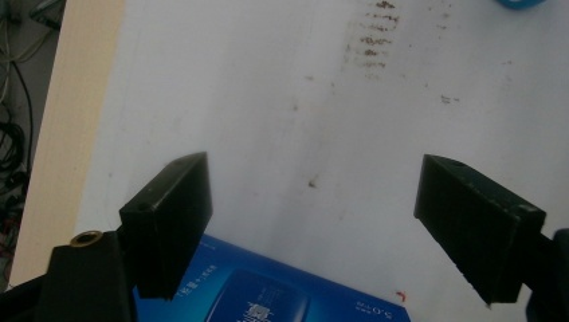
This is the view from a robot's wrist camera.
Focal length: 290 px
Compare the depth of the spot at pixel x=3, y=94 and the spot at pixel x=231, y=136; which is closer to the camera? Answer in a sentence. Answer: The nearer one is the spot at pixel x=231, y=136.
the depth at the spot at pixel x=282, y=132? Answer in a sentence. Answer: That's 11.3 in.
How big is the depth gap between the spot at pixel x=78, y=149 and the spot at pixel x=497, y=235? Tell me briefly. Answer: 10.9 in.
